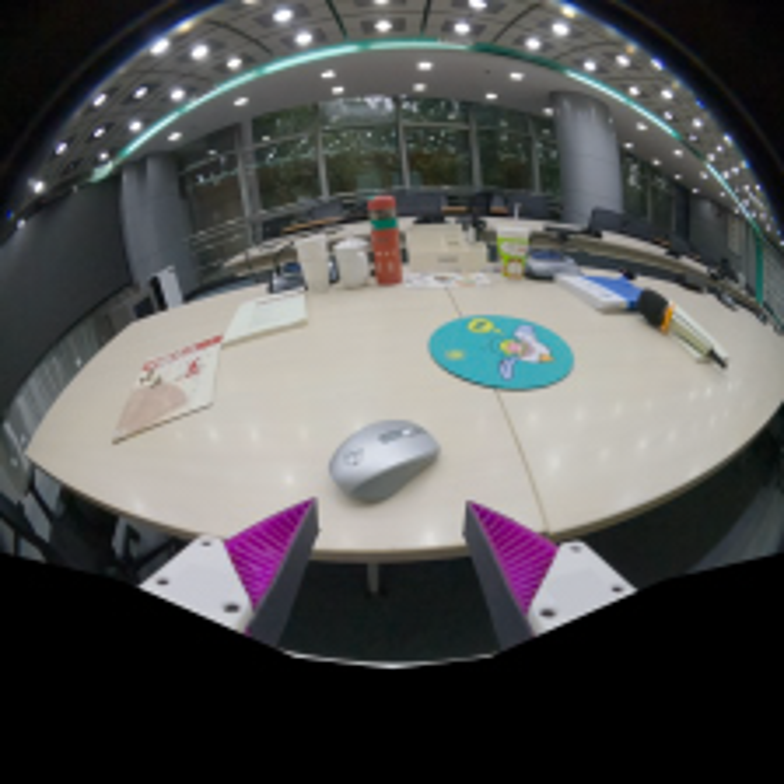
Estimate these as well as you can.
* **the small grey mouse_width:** 2 inches.
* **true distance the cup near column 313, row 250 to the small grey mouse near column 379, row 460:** 24 inches.
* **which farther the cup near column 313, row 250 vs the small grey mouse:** The cup.
